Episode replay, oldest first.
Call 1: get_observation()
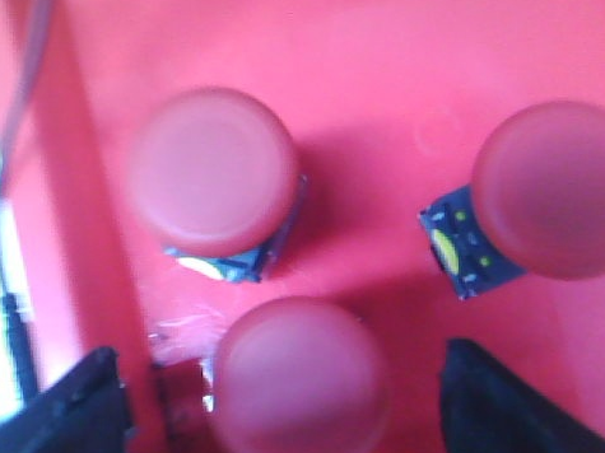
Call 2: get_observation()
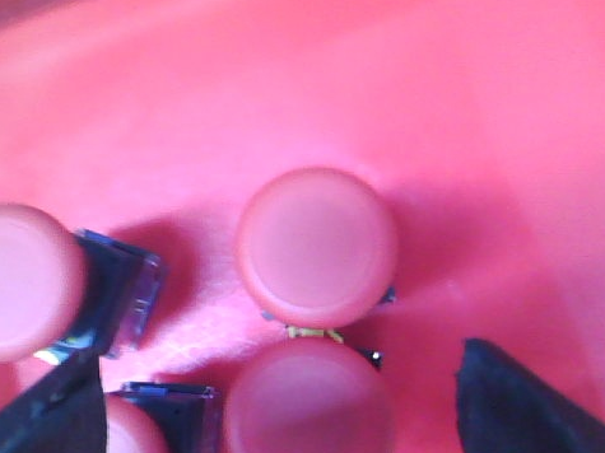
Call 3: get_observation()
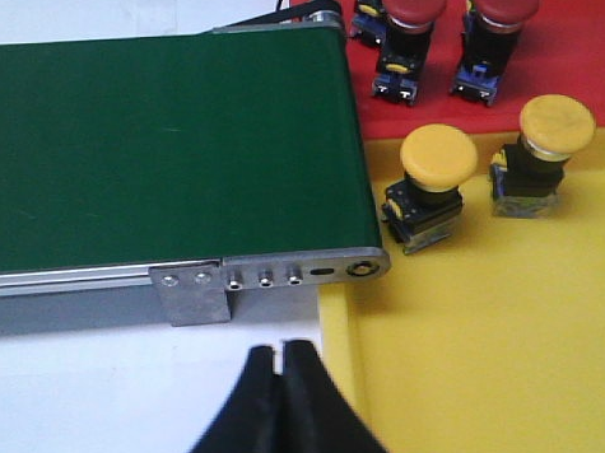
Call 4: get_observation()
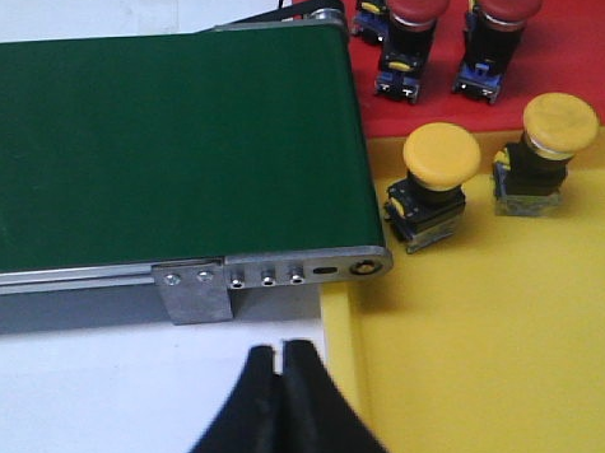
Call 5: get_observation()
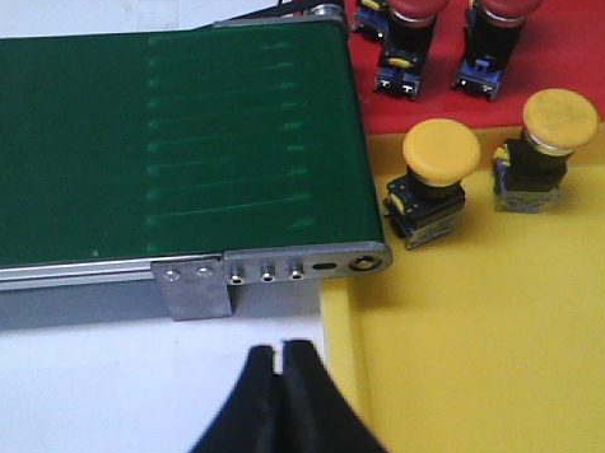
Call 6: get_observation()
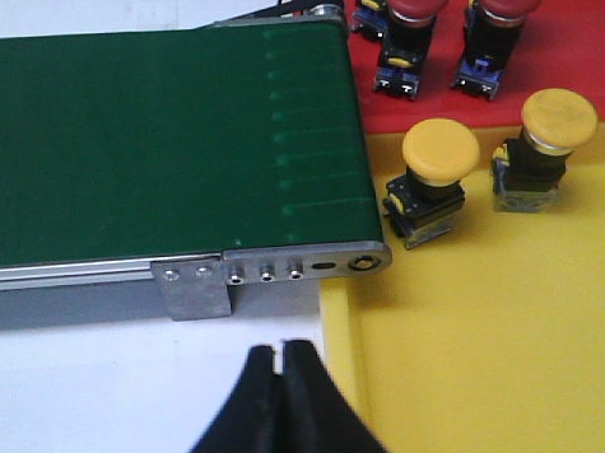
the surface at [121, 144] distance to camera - 32.0 centimetres
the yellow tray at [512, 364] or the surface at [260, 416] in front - the surface at [260, 416]
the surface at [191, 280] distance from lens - 30.4 centimetres
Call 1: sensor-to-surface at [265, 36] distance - 22.2 centimetres
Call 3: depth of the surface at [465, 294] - 35.9 centimetres
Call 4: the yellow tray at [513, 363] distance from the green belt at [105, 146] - 24.2 centimetres
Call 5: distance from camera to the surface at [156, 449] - 31.4 centimetres
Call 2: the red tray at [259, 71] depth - 23.3 centimetres
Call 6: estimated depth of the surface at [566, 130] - 32.2 centimetres
